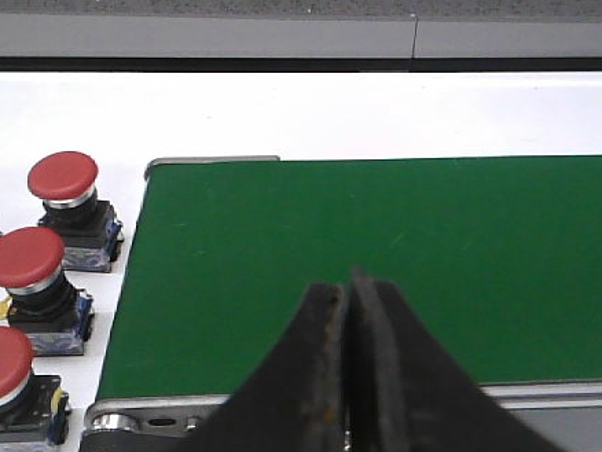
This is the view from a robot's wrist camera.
In terms of distance from the camera, by what margin does point [199, 129] exceed point [428, 298]? Reply in plain English.
=> About 19.7 centimeters further away.
camera to point [370, 132] distance pls
Reply in plain English.
=> I'd estimate 52.7 centimeters.
Quick one: depth of point [51, 169]? Reply in plain English.
=> Around 40.0 centimeters.
i need the depth for point [333, 199]
Reply in plain English.
=> Point [333, 199] sits about 38.4 centimeters away.
How far from point [370, 132] is point [428, 298]? Reply in plain English.
=> I get 22.1 centimeters.
